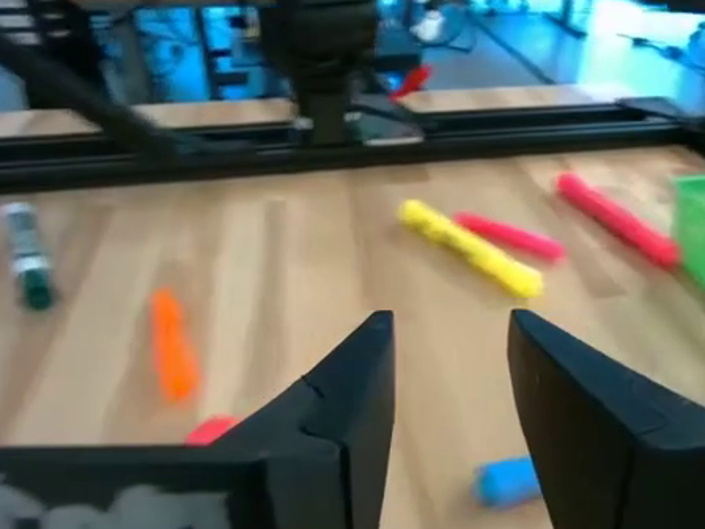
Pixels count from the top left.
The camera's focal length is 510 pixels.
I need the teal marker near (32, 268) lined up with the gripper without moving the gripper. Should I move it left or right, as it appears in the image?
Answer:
right
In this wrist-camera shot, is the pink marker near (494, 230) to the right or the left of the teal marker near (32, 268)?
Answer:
right
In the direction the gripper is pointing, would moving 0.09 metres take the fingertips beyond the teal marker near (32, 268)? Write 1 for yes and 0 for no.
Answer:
0
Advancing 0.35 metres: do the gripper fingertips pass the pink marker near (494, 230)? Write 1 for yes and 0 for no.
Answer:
1
